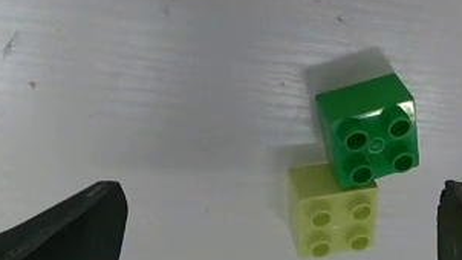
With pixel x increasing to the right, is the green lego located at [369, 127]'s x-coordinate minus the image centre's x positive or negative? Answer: positive
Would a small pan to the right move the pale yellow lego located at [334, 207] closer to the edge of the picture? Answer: no
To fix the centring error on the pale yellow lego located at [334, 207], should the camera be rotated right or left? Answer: right
